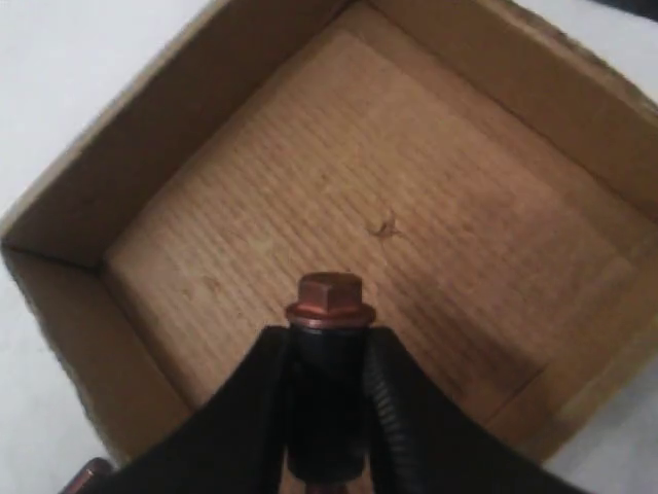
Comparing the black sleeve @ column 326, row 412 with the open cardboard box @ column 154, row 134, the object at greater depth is the open cardboard box.
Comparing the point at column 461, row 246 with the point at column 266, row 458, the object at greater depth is the point at column 461, row 246.
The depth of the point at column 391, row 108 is 18.2 centimetres.
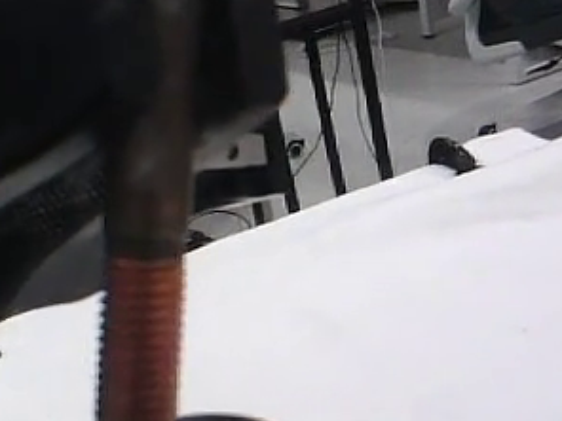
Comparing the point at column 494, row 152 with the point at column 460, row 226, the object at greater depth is the point at column 494, row 152.
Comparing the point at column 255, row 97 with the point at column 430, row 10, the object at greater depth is the point at column 430, row 10.
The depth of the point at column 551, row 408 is 44.4 centimetres.
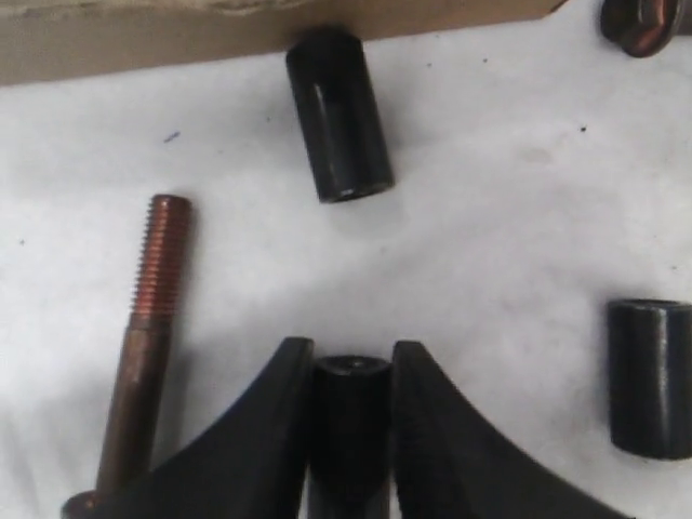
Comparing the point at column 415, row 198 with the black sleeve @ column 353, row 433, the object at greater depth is the point at column 415, row 198.
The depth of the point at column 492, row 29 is 12.9 centimetres.
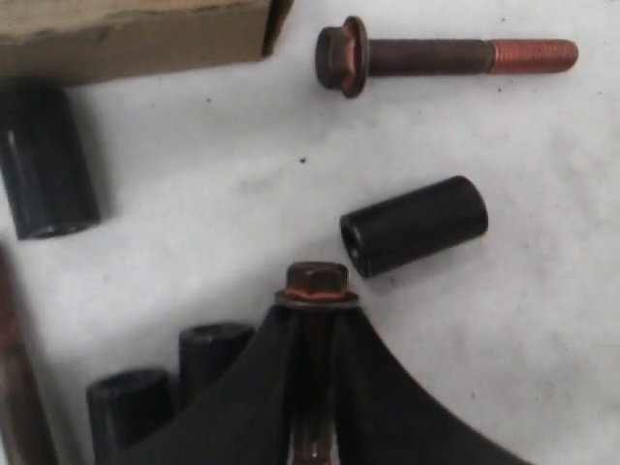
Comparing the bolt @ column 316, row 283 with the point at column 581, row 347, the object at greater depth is the point at column 581, row 347.
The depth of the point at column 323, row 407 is 10.9 centimetres.
